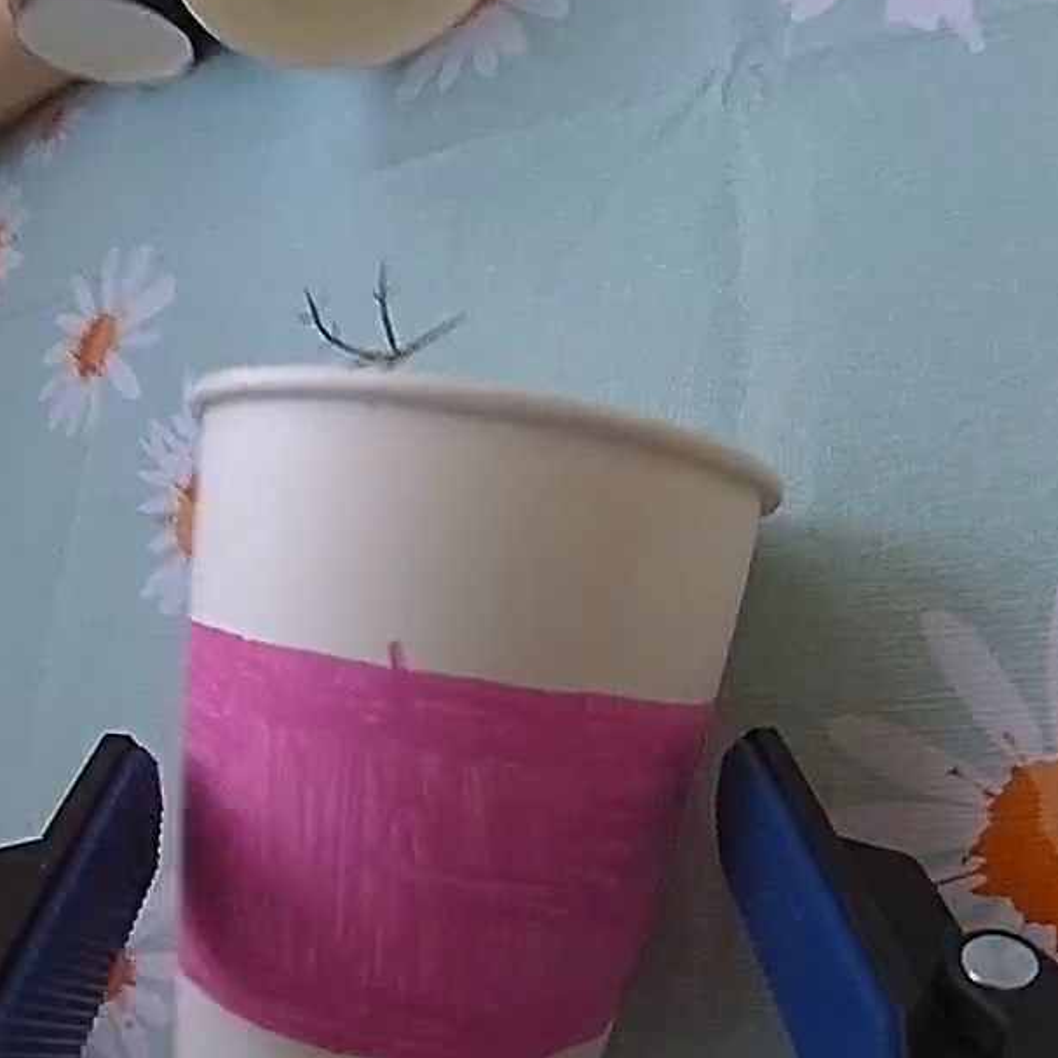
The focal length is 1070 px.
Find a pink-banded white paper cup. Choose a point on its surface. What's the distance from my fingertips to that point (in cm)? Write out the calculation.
Where the fingertips would meet: pixel (439, 784), depth ≈ 12.9 cm
Pink-banded white paper cup: pixel (466, 609), depth ≈ 10.2 cm
Forward = object depth - fingertip depth = 10.2 - 12.9 = -2.7 cm
Right of the fingertips ≈ 0.2 cm
Down from the fingertips ≈ -2.5 cm
Straight-line distance = sqrt(forward^2 + right^2 + down^2) = sqrt((-2.7)^2 + 0.2^2 + (-2.5)^2) = 3.7 cm
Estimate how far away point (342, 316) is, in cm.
21.9
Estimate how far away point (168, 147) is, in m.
0.286
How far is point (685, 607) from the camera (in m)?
0.108
